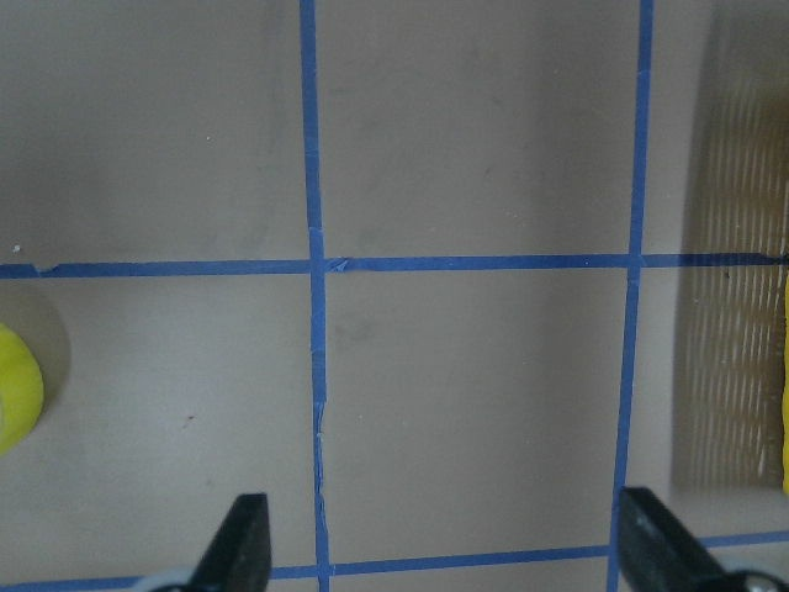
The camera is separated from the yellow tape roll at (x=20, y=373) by 0.37 m.
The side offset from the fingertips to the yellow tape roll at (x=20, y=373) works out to 0.26 m to the left.
